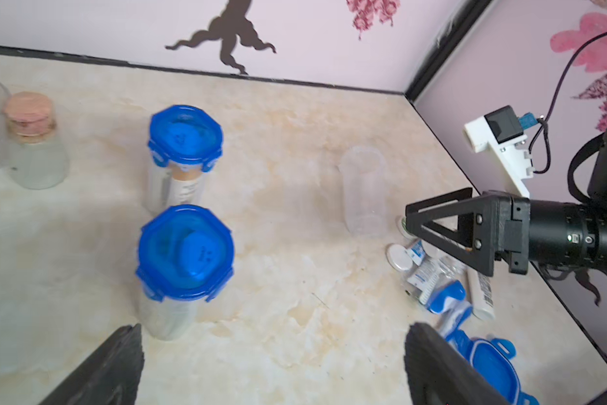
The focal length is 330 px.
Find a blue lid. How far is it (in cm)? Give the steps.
Pixel: (186, 243)
Edge pixels: (185, 204), (185, 300)
Apparent span = 300 - 204 = 96 px
Physical span ≈ 8.5 cm
Depth = focal length · physical span / apparent span = 330 · 8.5 / 96 = 29.2 cm
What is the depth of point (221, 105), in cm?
65.8
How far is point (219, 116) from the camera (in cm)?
63.5
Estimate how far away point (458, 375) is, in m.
0.07
